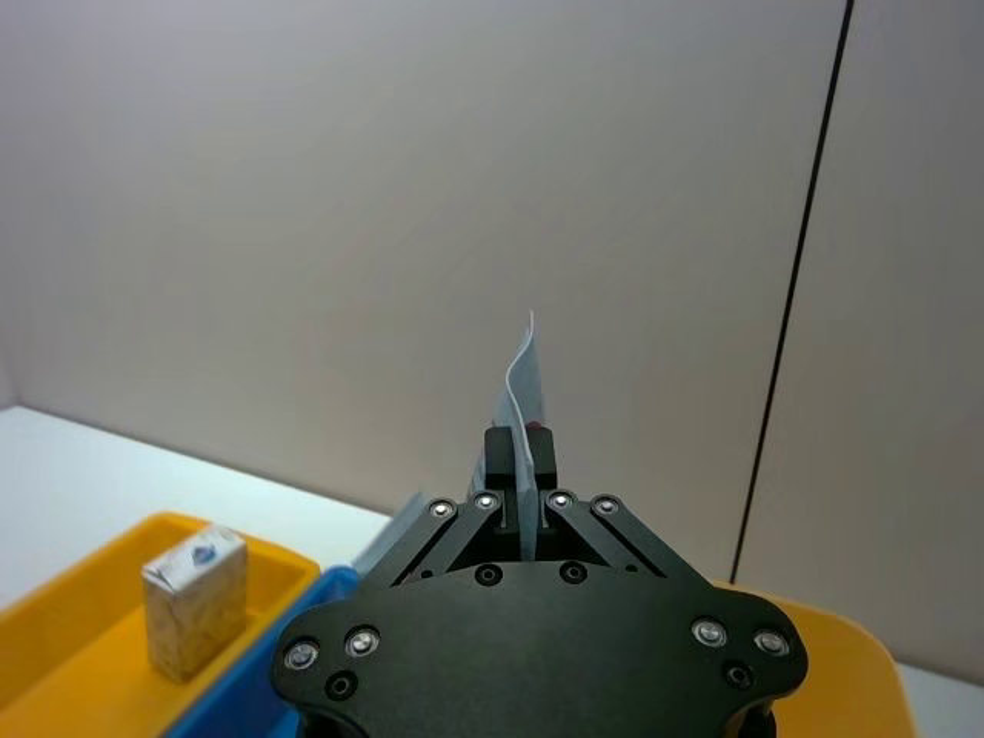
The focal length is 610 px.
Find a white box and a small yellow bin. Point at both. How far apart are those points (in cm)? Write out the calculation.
White box: at (196, 580), depth: about 38.1 cm
Small yellow bin: at (77, 675), depth: about 42.1 cm
Offset across the image: about 13.2 cm
Depth offset = 42.1 - 38.1 = 4.0 cm
Straight-line distance = sqrt(offset across the image^2 + depth offset^2) = sqrt(13.2^2 + 4.0^2) = 13.8 cm
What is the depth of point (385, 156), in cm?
49.2
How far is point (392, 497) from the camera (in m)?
0.627
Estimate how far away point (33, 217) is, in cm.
66.7
